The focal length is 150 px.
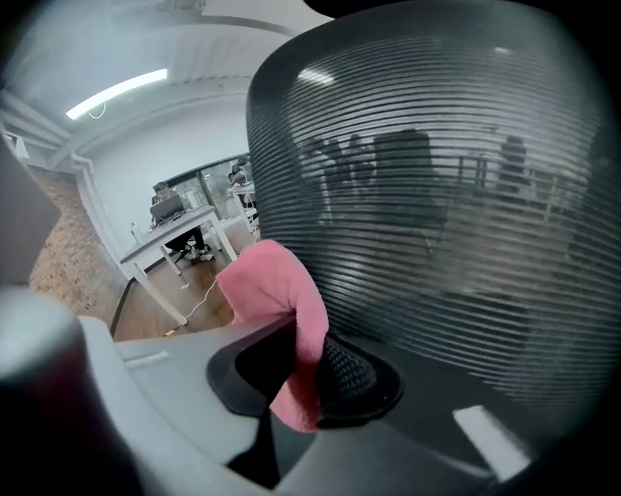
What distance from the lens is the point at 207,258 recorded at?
1897mm

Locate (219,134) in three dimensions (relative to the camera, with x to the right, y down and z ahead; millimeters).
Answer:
(-1853, -2295, 2324)

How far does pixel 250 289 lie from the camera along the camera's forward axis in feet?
0.35

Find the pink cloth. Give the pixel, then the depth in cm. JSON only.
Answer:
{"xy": [280, 288], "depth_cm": 10.2}

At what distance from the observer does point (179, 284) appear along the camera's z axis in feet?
5.11

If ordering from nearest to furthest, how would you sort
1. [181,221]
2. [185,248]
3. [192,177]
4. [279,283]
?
[279,283] → [181,221] → [185,248] → [192,177]

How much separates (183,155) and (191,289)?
8.263ft

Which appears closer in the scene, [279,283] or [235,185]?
[279,283]

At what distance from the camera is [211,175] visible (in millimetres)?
2621

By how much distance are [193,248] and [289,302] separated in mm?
2543

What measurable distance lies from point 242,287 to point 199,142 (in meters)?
3.58

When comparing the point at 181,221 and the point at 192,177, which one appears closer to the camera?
the point at 181,221

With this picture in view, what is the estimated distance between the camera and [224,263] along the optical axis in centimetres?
176.3

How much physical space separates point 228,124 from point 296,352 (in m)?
3.85

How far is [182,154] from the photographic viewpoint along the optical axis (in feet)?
6.64

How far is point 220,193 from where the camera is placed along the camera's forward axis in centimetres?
288.3

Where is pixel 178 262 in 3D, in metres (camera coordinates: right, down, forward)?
(-2.242, 0.267, 2.080)

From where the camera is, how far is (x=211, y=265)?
70.07 inches
